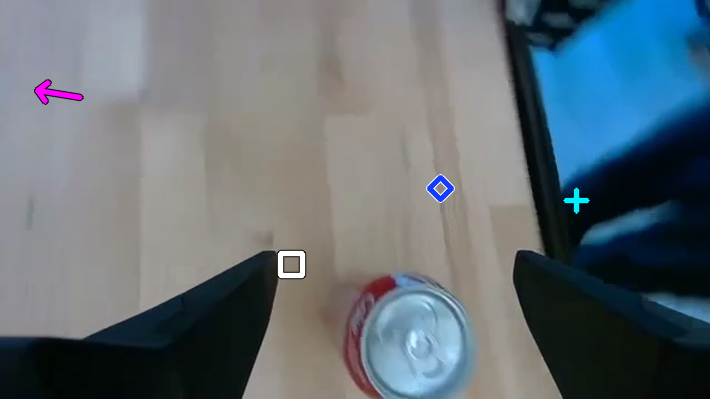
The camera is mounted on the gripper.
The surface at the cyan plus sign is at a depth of 327 millimetres.
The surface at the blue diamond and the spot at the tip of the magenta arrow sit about 323 millimetres from each other.
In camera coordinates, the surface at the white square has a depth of 275 millimetres.
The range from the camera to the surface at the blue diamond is 310 millimetres.
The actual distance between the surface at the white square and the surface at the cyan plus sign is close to 262 millimetres.
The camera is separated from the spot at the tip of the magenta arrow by 266 millimetres.
